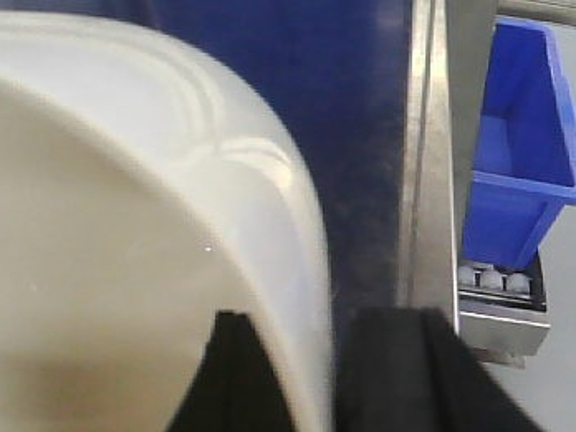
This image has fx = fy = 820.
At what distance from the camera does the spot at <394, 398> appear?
Approximately 9.5 cm.

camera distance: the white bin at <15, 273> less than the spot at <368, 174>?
Yes.

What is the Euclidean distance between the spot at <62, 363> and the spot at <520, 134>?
Roughly 114.9 cm in a straight line.

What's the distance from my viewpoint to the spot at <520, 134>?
The depth is 124.6 cm.

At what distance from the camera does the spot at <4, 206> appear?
Somewhere near 17.3 cm.

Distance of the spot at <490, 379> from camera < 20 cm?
Yes.

